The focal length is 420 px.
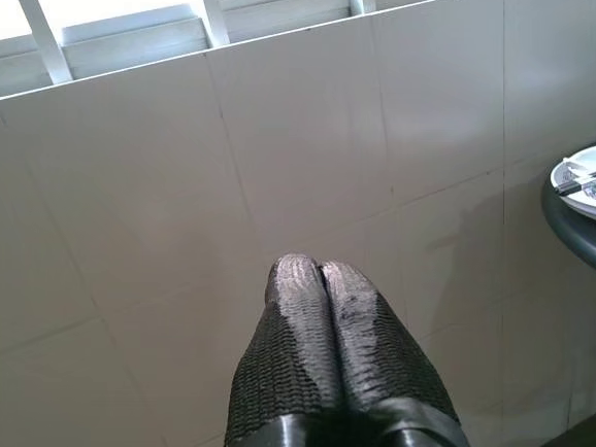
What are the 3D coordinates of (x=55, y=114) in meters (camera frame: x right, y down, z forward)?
(-0.212, -0.095, 0.364)

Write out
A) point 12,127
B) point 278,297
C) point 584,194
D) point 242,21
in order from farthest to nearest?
1. point 242,21
2. point 584,194
3. point 12,127
4. point 278,297

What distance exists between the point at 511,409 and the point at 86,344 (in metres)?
0.779

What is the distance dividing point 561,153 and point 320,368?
696 mm

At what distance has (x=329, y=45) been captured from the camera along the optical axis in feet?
1.450

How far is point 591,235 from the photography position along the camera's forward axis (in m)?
0.415

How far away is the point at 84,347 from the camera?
433mm

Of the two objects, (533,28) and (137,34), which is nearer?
(137,34)

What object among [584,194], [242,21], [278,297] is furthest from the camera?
[242,21]

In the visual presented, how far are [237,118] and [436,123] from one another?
252 millimetres

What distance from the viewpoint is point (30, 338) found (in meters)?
0.411

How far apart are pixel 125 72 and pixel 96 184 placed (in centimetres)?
10.7

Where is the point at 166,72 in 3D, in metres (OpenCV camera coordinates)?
(-0.122, -0.140, 0.389)

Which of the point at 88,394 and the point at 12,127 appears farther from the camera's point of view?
the point at 88,394

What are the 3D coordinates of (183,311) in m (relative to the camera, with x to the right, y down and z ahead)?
(-0.128, 0.099, 0.462)

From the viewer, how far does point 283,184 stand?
18.30 inches

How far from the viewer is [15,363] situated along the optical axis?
1.354 feet

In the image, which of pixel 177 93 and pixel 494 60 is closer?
pixel 177 93

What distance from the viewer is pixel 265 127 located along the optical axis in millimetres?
439

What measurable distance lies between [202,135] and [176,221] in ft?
0.303

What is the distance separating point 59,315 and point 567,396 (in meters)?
0.949

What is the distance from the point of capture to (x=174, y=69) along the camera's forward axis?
0.391 meters

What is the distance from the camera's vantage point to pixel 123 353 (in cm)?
45.1
